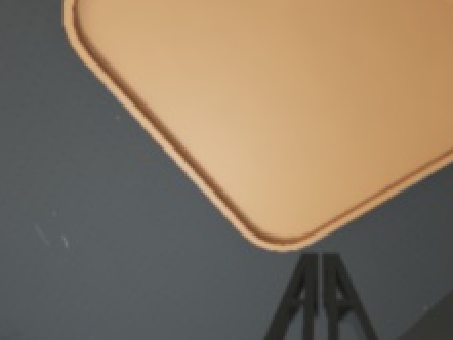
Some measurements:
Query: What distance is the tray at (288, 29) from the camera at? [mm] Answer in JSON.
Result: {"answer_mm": 396}
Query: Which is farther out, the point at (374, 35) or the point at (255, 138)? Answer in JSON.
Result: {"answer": "point at (255, 138)"}
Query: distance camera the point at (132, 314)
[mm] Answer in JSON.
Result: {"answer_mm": 564}
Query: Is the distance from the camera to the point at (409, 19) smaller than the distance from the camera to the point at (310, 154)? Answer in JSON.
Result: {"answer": true}
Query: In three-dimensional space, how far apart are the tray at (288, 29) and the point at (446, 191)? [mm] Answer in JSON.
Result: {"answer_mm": 217}
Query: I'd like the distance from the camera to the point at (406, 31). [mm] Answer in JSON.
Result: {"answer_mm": 379}
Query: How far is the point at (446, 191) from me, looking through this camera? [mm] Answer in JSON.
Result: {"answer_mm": 439}
